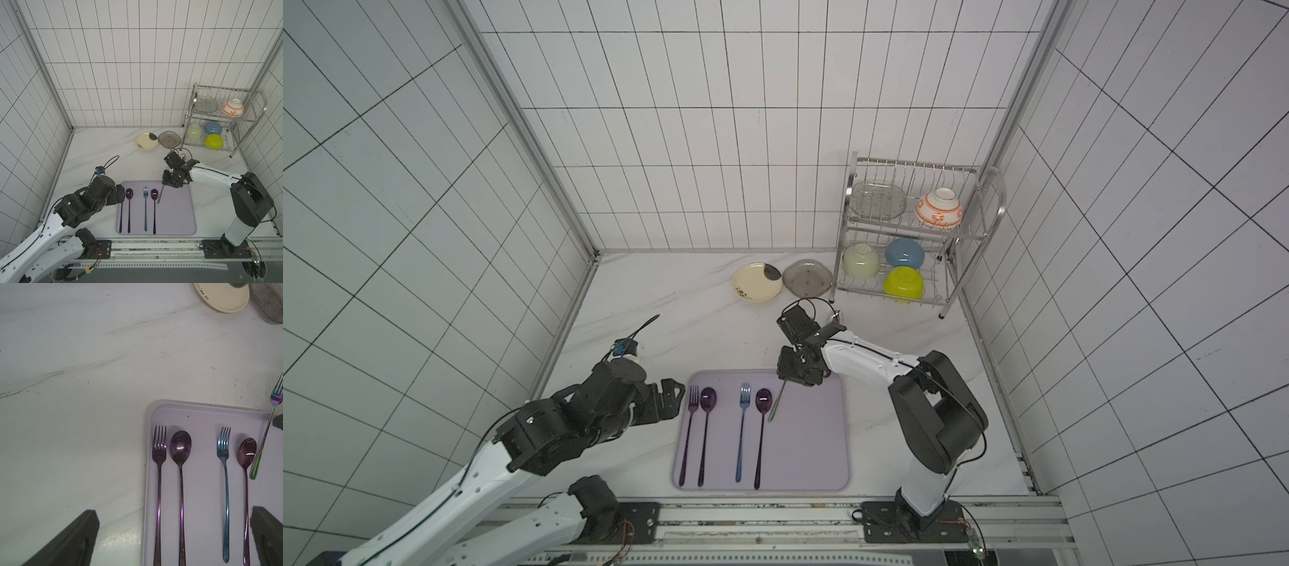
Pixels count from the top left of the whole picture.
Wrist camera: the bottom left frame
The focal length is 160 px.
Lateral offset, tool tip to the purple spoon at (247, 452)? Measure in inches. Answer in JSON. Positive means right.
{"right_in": 6.3}

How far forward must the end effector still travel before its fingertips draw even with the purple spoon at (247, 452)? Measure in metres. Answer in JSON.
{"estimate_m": 0.181}

